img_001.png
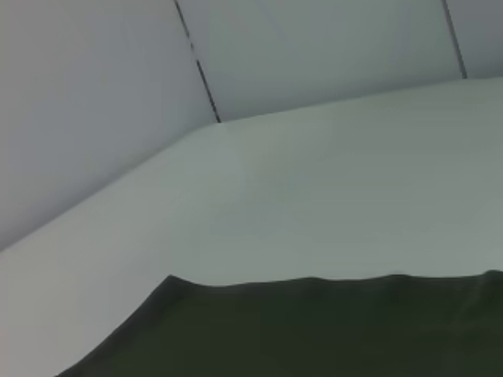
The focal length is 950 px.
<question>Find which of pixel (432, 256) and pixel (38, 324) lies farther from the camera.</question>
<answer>Pixel (38, 324).</answer>
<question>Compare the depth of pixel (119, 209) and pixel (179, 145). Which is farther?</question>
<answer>Pixel (179, 145).</answer>
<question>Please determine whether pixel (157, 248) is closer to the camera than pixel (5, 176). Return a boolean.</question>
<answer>True</answer>
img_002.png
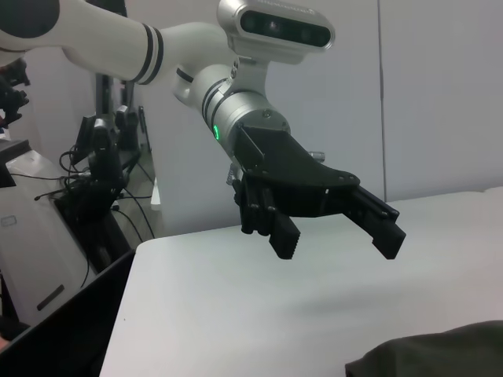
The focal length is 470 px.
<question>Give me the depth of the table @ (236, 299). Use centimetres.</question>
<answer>55.7 cm.</answer>
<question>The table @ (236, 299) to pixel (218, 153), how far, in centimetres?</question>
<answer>30.1 cm.</answer>
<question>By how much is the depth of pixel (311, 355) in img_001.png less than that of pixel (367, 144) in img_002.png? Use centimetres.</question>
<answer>24.1 cm.</answer>
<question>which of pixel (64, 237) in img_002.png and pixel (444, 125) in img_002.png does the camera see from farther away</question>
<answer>Pixel (64, 237) in img_002.png.</answer>
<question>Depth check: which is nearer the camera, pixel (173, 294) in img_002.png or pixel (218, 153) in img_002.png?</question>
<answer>Pixel (173, 294) in img_002.png.</answer>
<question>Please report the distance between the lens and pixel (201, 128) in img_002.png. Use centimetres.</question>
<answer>77.4 cm.</answer>
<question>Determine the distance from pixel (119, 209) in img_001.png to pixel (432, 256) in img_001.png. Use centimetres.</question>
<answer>47.4 cm.</answer>
